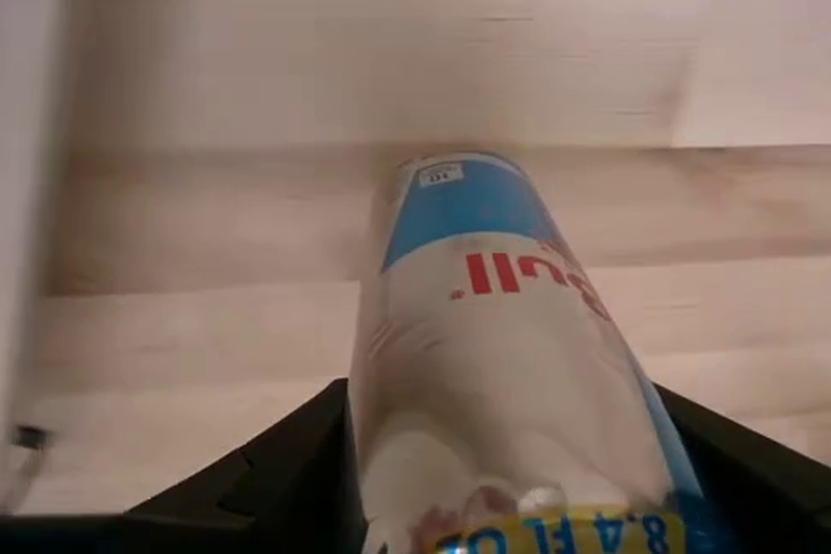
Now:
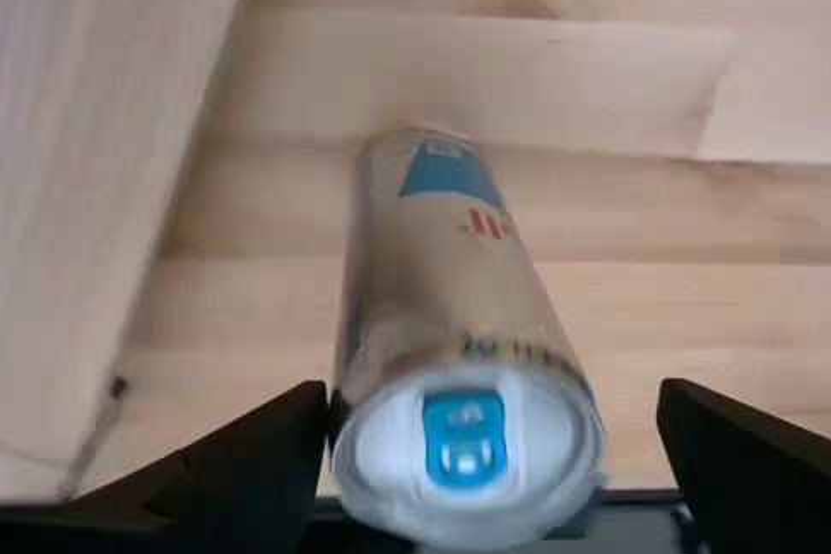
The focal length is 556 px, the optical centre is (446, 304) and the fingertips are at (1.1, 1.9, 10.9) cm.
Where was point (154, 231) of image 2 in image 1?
[21, 276]
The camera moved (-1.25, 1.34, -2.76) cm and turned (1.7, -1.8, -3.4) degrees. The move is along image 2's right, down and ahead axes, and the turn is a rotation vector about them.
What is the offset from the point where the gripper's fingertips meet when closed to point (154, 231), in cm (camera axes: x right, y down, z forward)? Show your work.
Same point in image 1: (21, 276)
Lens distortion: small
With the camera's turn undone = (21, 276) rotated by (-1.7, 1.8, 3.4) degrees = (51, 269)
Disparity in x = 51 - 154 = -103 px
Pixels from centre = 51 - 446 = -395 px
Depth = (focal length * move right - pixels from centre * move ahead) / disparity = (556 * (-1.25) - (-395) * (-2.76)) / (-103) = (-695 - 1090.2) / (-103) = -1785.2 / (-103) = 17.3 cm
Right of the camera = (x - centre x) * depth / focal length = (154 - 446) * 17.3 / 556 = -9.1 cm
Down from the camera = (y - centre y) * depth / focal length = (231 - 304) * 17.3 / 556 = -2.3 cm
From the fingertips = (right, down, depth) - fingertips = (-9.1, -2.3, 17.3) - (1.1, 1.9, 10.9) = (-10.2, -4.2, 6.4) cm
Between the fingers? no
